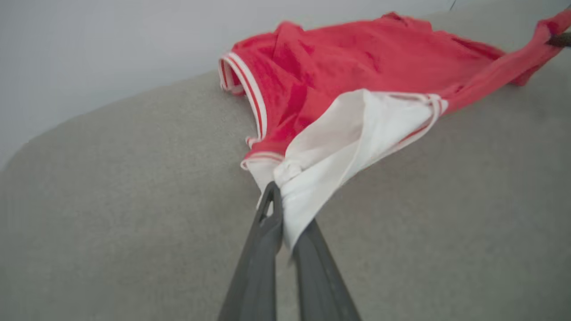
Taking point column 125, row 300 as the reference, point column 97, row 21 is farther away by 125mm.
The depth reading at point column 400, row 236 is 209mm.
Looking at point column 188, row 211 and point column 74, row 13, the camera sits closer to point column 188, row 211.
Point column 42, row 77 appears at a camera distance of 349mm.
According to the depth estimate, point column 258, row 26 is 411mm from the camera.
